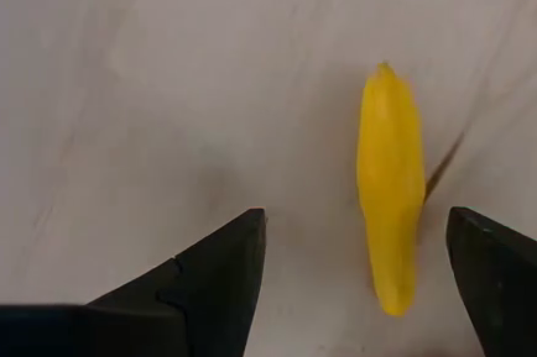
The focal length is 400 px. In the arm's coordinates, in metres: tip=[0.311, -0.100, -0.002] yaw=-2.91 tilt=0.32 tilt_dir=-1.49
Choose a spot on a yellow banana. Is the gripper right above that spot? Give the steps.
Yellow banana: pixel (389, 137)
Going straight down, the gripper lands at: (344, 222)
Gap right in the picture ≈ 0.009 m
Gap up in the picture ≈ 0.024 m
Picture right, in the arm's axes = (cos(yaw), sin(yaw)) = (cos(-2.91), sin(-2.91)) = (-0.973, -0.230)
Picture up, in the arm's axes = (-sin(yaw), cos(yaw)) = (0.230, -0.973)
Move = gap right · picture right + gap up · picture up = 0.009 · (-0.973, -0.230) + 0.024 · (0.230, -0.973) = (-0.003, -0.025) m
New position = tip + move = (0.311, -0.100) + (-0.003, -0.025) = (0.308, -0.125) m
Length of the move = √((-0.003)² + (-0.025)²) = 0.025 m
Lined up (within 0.02 m)? 0.025 ≥ 0.02, so no
